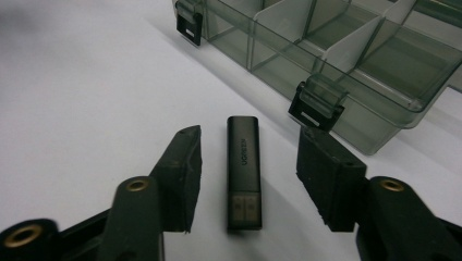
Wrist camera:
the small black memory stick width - 0.6 inches
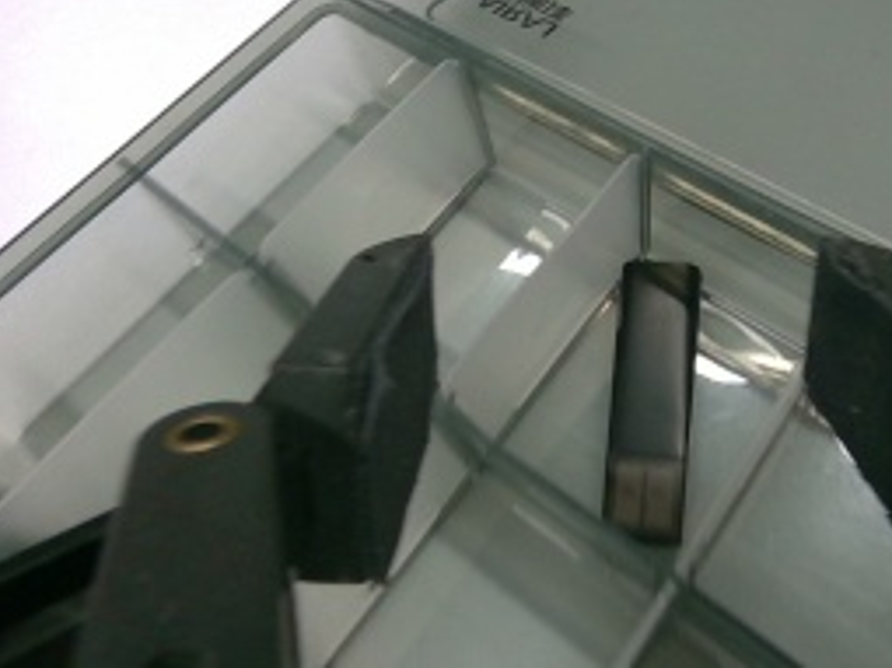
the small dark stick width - 0.6 inches
